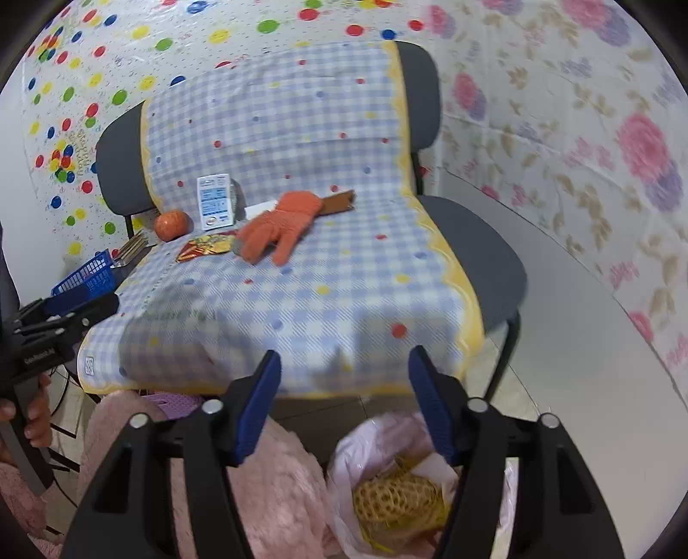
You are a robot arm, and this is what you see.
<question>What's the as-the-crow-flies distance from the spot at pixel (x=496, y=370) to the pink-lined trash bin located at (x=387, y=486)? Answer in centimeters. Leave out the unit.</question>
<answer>23.8</answer>
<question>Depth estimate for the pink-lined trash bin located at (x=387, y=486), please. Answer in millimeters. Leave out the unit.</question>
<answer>311</answer>
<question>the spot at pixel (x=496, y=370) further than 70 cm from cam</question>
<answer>no</answer>
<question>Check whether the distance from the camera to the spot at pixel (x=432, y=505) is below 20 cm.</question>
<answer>no</answer>
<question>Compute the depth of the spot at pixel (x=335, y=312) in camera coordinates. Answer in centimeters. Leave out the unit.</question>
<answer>27.1</answer>
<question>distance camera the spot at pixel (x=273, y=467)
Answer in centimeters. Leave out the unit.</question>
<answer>23.1</answer>
